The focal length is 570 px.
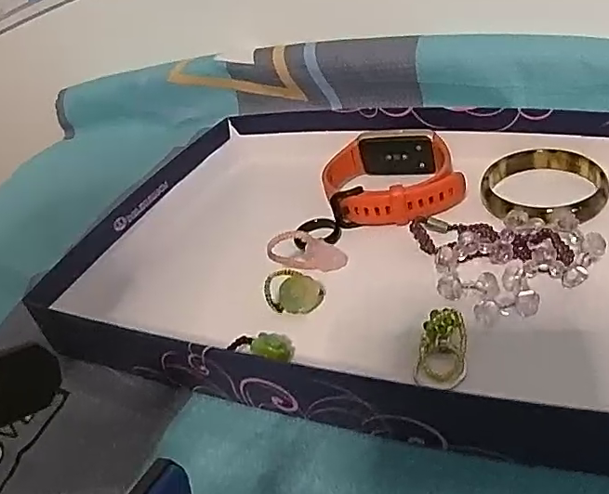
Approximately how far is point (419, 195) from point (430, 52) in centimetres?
15.8

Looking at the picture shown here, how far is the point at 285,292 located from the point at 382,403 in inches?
3.31

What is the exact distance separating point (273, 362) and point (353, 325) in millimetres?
55

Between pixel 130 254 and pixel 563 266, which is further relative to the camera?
pixel 130 254

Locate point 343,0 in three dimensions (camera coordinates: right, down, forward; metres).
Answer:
(0.022, -0.184, 0.396)

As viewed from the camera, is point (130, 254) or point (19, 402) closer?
point (19, 402)

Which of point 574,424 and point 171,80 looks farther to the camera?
point 171,80

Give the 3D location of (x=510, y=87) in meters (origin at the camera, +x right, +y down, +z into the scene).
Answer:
(0.130, -0.106, 0.343)

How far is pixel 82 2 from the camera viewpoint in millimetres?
537

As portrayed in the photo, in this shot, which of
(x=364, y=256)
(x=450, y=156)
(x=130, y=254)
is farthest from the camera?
(x=130, y=254)

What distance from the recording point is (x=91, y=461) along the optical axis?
199 mm

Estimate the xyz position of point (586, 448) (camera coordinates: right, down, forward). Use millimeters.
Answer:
(74, 54, 130)

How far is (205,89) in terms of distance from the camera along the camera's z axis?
1.597ft

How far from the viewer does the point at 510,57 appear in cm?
33.6

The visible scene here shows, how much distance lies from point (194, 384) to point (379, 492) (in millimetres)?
84

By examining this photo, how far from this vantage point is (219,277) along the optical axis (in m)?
0.27

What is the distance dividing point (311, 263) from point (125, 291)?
0.336 feet

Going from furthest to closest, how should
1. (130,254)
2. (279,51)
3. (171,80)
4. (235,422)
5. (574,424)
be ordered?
(171,80) > (279,51) > (130,254) > (235,422) > (574,424)

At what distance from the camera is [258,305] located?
9.62 inches

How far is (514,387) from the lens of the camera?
171 millimetres

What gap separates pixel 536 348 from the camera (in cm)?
18.2

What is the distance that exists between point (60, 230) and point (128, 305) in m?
0.14

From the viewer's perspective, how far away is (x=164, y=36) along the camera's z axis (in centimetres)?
50.7
